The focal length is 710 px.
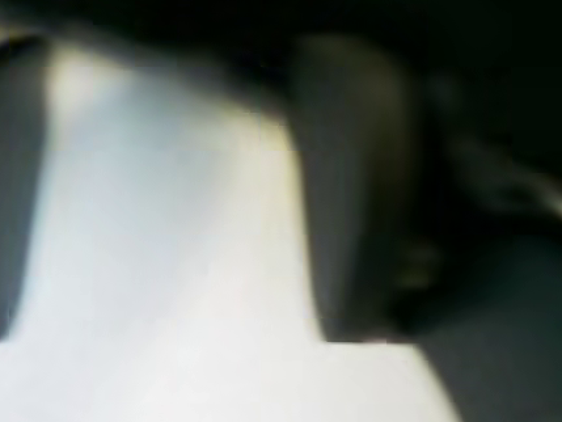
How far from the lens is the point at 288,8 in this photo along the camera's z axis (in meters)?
0.126

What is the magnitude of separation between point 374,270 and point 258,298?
0.164ft

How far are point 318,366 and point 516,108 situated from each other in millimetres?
63

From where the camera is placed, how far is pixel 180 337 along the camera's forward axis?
0.132 meters

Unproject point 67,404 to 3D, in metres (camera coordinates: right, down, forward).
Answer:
(-0.038, 0.034, 0.126)

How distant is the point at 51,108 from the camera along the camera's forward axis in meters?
0.121

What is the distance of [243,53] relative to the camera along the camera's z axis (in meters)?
0.124

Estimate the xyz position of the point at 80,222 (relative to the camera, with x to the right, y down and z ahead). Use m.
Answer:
(-0.036, 0.002, 0.126)

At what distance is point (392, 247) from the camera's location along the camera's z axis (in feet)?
0.289

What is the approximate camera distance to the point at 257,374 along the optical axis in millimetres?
136

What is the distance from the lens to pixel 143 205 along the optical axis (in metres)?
0.129

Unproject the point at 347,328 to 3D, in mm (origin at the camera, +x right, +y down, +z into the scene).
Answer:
(8, 15, 95)

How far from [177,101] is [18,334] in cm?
5.0

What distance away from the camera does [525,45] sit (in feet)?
0.471

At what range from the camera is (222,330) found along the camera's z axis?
13.4 centimetres
